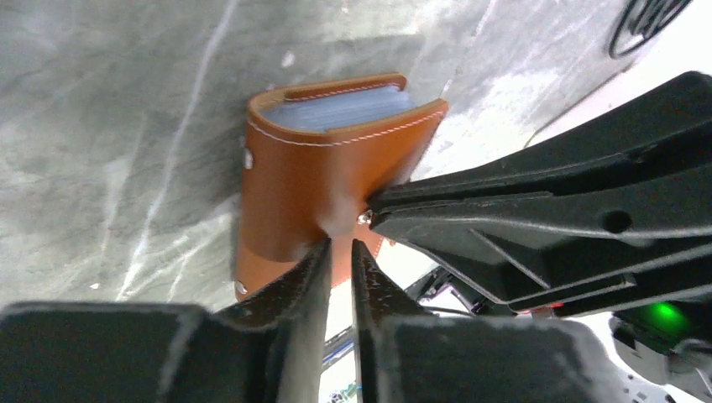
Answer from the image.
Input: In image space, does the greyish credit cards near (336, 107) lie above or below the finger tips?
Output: above
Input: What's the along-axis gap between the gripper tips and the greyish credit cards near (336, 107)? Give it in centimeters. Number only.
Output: 2.0
